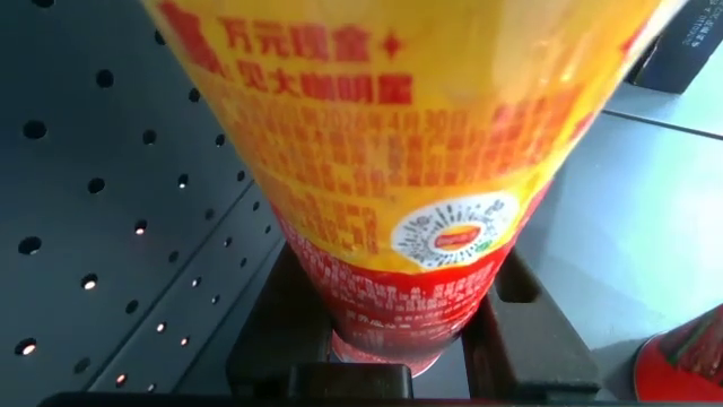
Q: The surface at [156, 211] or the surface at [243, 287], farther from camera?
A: the surface at [243, 287]
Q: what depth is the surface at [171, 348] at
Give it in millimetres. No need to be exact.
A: 178 mm
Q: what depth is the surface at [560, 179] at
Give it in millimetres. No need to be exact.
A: 260 mm
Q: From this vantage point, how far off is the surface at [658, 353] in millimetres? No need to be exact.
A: 169 mm
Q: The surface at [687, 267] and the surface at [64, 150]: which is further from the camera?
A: the surface at [687, 267]
